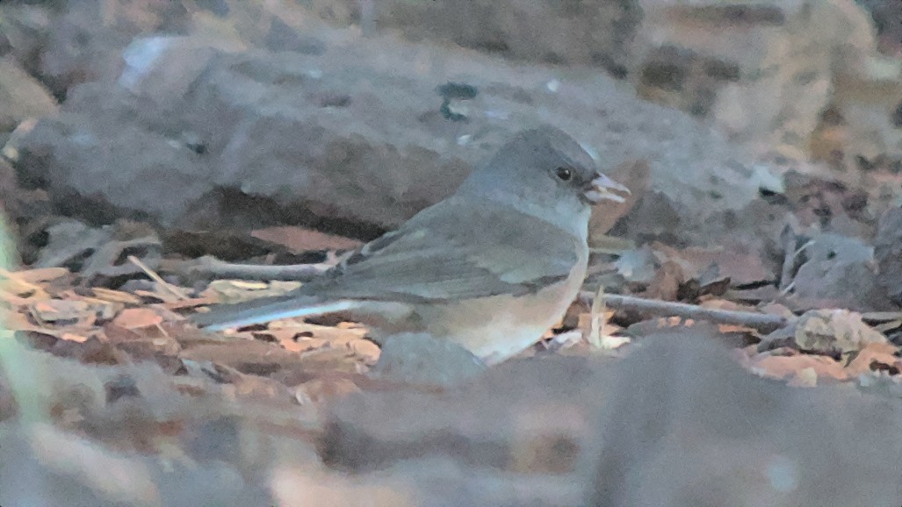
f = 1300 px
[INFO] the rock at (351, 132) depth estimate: 19.7 inches
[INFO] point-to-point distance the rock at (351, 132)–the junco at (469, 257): 4.4 inches
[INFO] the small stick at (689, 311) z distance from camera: 17.3 inches
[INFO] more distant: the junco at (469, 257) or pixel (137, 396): the junco at (469, 257)
